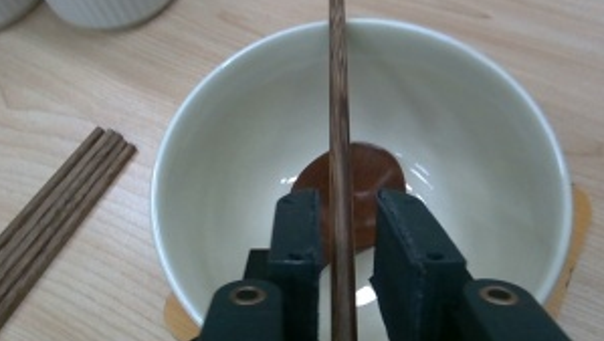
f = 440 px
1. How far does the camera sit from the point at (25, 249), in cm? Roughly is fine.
20 centimeters
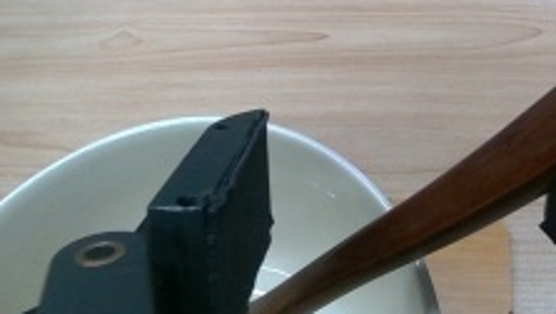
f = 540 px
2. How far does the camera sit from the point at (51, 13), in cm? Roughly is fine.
30 centimeters
